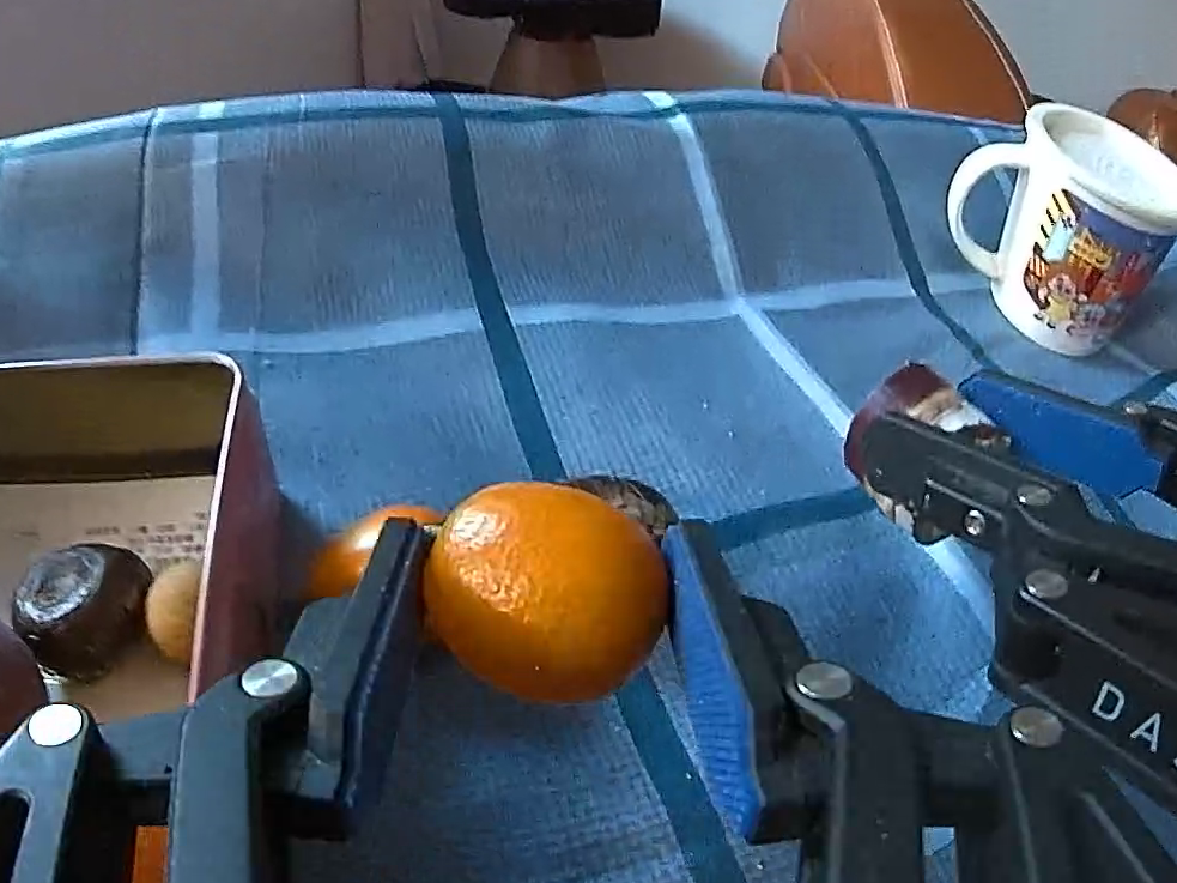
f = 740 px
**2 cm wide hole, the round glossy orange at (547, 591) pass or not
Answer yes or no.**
no

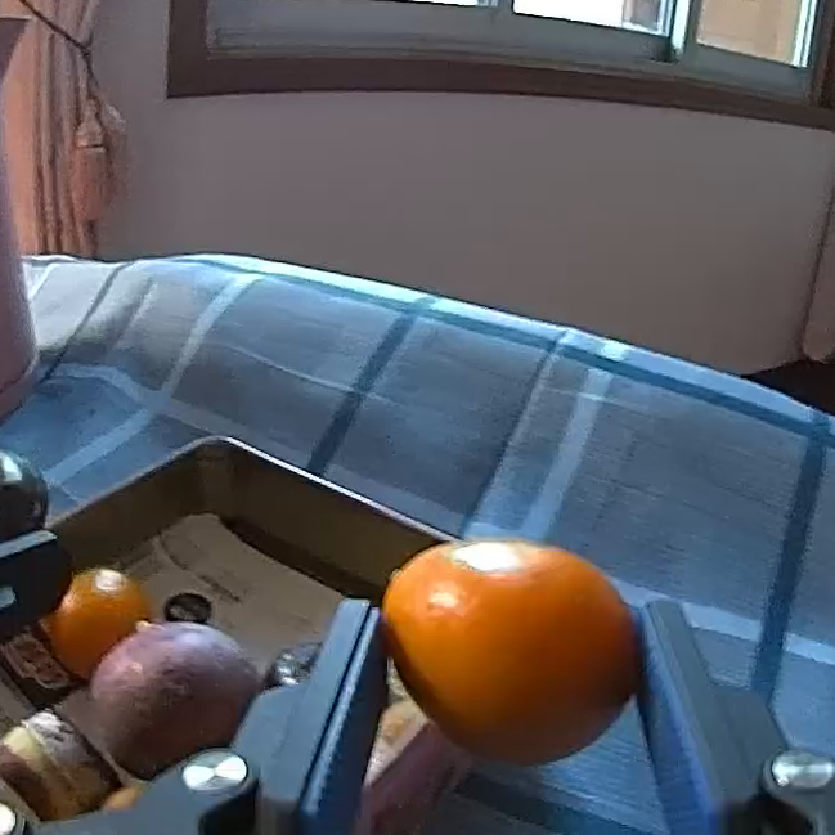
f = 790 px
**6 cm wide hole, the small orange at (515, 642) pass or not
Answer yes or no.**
yes

